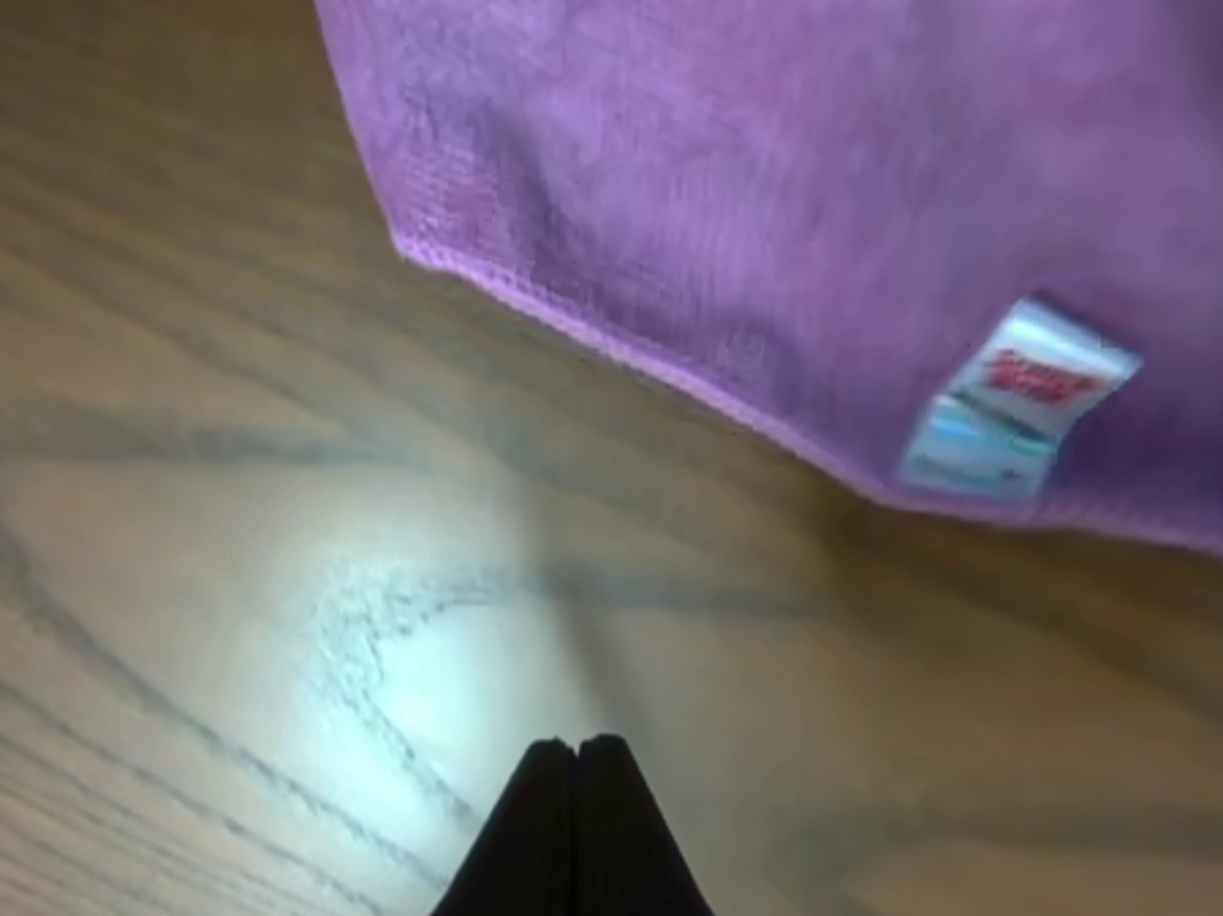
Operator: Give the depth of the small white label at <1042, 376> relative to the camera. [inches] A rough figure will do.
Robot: 6 in
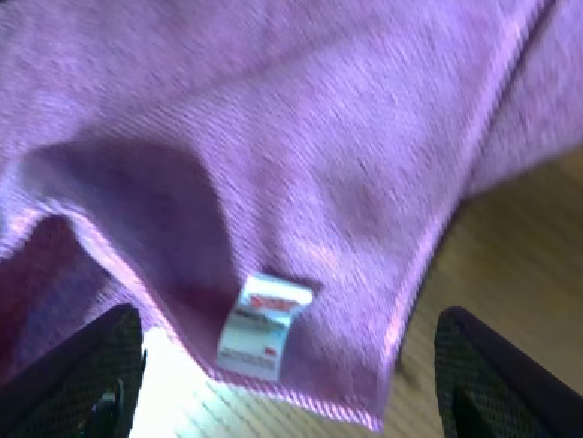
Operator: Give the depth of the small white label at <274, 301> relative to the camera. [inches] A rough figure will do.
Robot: 6 in
